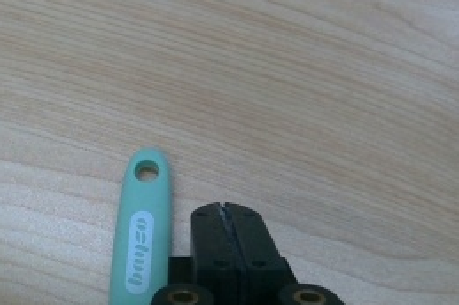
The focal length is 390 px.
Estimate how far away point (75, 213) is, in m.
0.125
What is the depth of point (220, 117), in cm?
13.5
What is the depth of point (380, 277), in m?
0.118
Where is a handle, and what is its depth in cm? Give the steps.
Position in the image: (140, 245)
Edge pixels: (114, 249), (169, 254)
Size in the image = √((169 − 114)² + (254 − 249)²) = 55 px
Actual size ≈ 1.6 cm
Distance = focal length × actual size / size in the image = 390 × 1.6 / 55 = 11.3 cm
